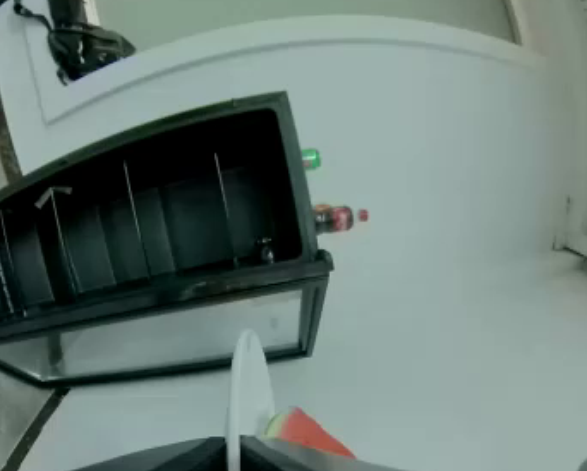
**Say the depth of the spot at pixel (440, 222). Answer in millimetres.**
1107

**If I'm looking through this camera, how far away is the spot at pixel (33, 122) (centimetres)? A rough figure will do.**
75

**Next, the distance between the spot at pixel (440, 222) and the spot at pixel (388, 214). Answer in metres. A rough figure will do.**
0.25

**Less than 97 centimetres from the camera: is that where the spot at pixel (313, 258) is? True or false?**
True.

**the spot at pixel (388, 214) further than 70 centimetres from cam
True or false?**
True.

